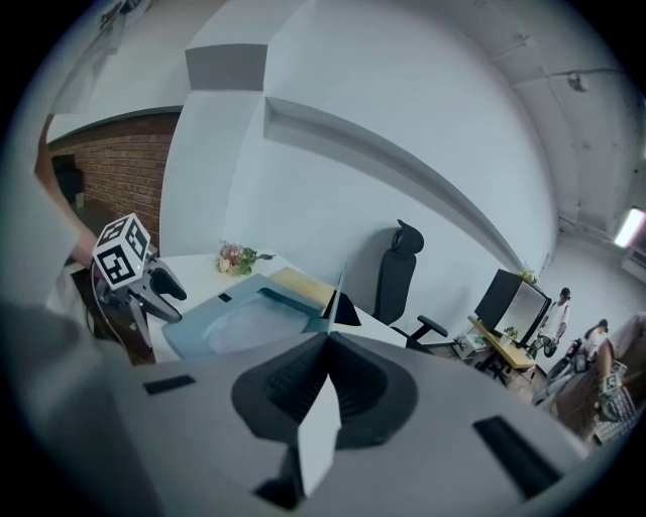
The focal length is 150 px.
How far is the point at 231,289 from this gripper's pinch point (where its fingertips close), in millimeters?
357

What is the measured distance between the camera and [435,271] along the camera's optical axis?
1.11m

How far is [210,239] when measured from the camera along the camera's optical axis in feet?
2.00

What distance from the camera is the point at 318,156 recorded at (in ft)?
2.35

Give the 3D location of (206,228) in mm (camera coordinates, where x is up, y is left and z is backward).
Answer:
(126, 560, -589)

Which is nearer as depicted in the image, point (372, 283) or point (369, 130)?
point (369, 130)

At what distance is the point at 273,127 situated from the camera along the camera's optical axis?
0.63 metres

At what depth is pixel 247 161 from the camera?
59.3 centimetres

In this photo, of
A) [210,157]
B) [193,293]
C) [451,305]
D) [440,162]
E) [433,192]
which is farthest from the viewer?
[451,305]

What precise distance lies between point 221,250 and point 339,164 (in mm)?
709

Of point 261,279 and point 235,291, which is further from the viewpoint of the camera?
point 261,279

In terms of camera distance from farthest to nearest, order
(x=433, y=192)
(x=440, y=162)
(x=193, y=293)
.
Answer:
1. (x=433, y=192)
2. (x=440, y=162)
3. (x=193, y=293)

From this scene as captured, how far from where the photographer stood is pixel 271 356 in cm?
6.7

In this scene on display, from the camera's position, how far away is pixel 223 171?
51.7 centimetres

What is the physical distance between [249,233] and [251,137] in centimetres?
50.0

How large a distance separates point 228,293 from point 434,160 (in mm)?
1067

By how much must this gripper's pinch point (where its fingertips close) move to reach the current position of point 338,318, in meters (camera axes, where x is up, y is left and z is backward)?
(-0.160, -0.044, -0.388)

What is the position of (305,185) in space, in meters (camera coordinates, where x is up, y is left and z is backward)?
(0.377, 0.120, -0.765)

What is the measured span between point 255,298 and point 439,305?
64.66 inches

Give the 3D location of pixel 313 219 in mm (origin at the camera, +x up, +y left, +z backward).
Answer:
(204, 81, -840)

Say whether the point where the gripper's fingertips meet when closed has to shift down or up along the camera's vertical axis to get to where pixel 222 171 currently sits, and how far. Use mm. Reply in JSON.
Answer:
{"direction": "up", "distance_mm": 409}

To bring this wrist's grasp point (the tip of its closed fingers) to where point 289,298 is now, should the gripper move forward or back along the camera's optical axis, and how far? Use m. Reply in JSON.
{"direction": "forward", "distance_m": 0.331}

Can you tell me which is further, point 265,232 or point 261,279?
point 265,232

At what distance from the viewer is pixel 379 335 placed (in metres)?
0.48

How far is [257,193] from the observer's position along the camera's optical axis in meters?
0.74

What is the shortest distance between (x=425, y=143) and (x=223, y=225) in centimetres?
106.9

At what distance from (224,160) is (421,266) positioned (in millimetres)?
1372
